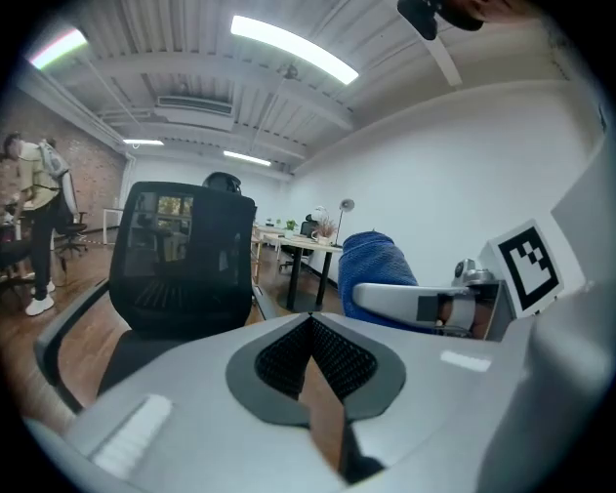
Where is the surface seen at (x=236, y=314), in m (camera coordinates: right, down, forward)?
(-0.251, 0.244, 0.468)

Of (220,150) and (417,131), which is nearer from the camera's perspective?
(417,131)

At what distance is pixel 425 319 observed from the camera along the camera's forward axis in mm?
85

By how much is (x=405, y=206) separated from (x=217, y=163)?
15.734ft

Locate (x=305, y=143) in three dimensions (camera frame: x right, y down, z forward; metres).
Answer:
(-0.070, -2.633, 3.281)

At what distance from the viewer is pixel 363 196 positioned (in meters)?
2.04

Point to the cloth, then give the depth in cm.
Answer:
(374, 267), 13.9 cm

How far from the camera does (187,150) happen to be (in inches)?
120.19

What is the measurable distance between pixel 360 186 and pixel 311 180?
1.64m

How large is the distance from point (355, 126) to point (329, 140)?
80.0 cm

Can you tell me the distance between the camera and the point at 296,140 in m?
3.19

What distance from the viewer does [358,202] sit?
2114 mm

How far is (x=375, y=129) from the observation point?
1.78 m

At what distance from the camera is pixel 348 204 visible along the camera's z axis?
1.39m

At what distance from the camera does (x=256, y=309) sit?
1.39m

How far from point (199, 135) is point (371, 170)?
442.2 cm

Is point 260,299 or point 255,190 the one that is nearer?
point 260,299

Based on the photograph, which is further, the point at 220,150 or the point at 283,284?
the point at 220,150
